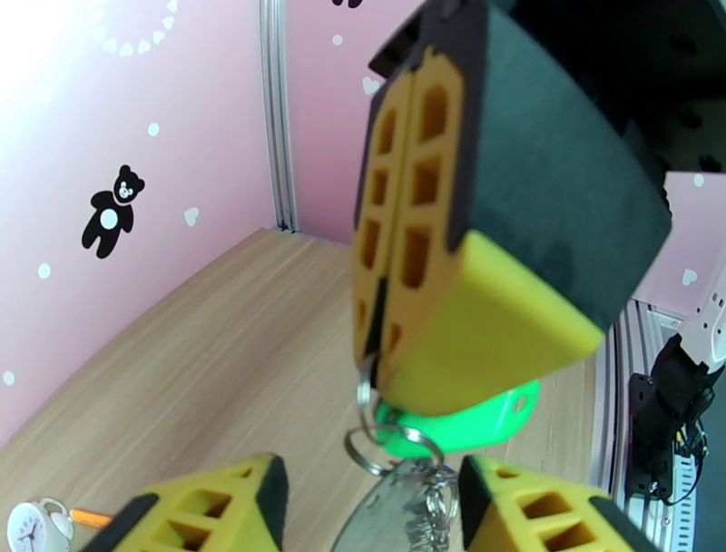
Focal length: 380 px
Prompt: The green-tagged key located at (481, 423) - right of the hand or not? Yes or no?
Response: yes

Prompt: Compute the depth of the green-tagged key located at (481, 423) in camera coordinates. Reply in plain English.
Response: It's roughly 79 millimetres from the lens.

